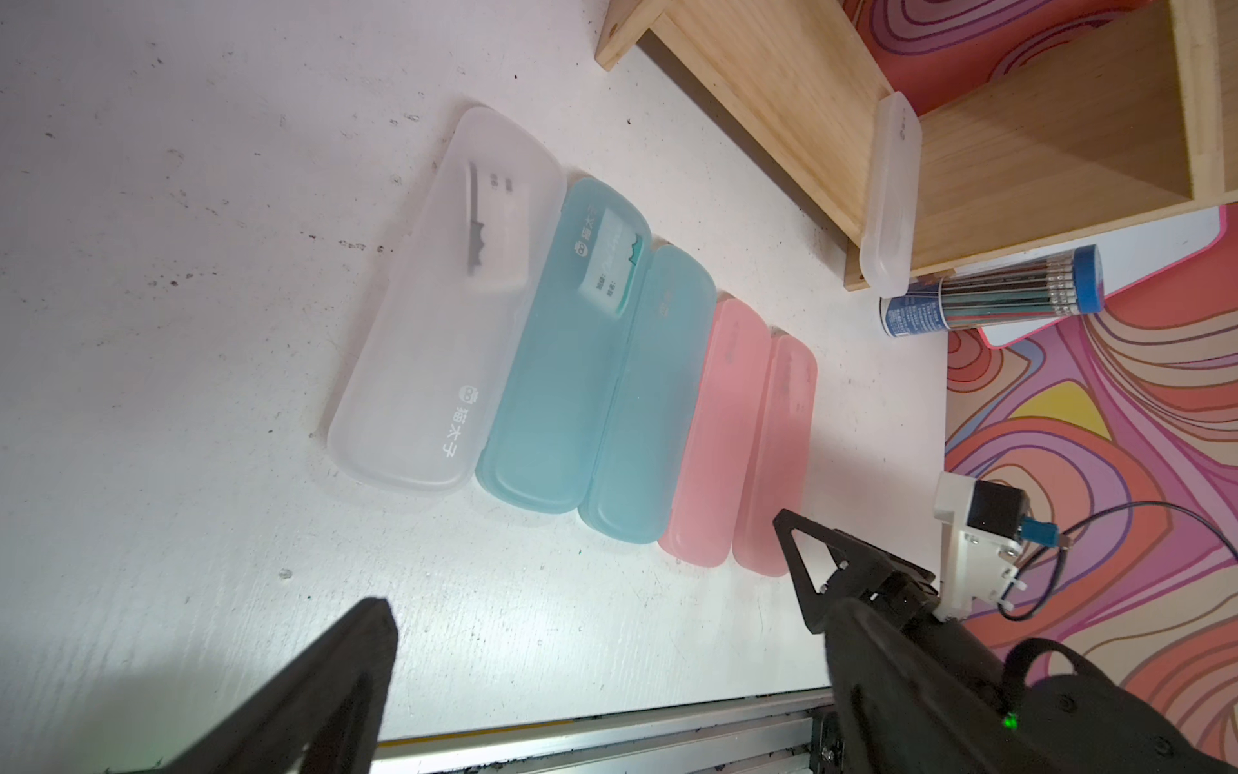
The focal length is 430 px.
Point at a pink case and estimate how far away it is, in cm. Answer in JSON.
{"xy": [711, 471], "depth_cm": 37.1}
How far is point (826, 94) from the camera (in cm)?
40.5
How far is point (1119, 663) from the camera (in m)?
0.549
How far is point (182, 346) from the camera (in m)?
0.190
